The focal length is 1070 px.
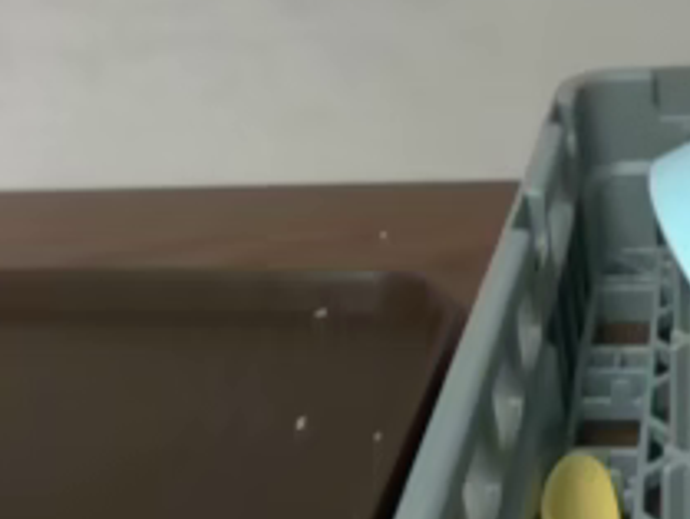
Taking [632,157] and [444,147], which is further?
[444,147]

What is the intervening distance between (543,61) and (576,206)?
0.172m

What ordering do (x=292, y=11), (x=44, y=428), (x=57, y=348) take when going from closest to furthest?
(x=44, y=428), (x=57, y=348), (x=292, y=11)

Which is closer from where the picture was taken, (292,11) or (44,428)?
(44,428)

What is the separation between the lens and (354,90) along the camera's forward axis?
0.625 metres

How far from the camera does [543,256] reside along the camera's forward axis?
1.168 ft

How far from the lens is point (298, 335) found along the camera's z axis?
1.634 ft

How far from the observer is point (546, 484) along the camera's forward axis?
12.71 inches

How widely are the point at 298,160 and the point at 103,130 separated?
0.119m

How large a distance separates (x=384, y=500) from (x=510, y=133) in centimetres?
28.7

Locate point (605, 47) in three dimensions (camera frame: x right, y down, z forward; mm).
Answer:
(141, -114, 570)

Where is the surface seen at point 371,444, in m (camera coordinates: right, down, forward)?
(0.011, 0.070, 0.411)

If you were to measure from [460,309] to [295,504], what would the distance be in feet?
0.447

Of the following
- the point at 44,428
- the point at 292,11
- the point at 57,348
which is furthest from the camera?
the point at 292,11

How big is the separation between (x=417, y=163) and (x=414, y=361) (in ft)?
0.656

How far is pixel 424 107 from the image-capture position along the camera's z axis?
2.023ft

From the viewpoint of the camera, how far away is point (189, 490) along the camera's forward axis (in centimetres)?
40.7

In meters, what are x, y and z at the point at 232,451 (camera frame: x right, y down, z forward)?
(-0.041, 0.073, 0.424)

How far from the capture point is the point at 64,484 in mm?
426

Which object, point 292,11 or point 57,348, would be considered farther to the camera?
point 292,11

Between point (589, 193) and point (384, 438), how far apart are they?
0.142 metres

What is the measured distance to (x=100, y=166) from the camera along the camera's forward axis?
0.697m

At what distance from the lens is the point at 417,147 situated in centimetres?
62.8
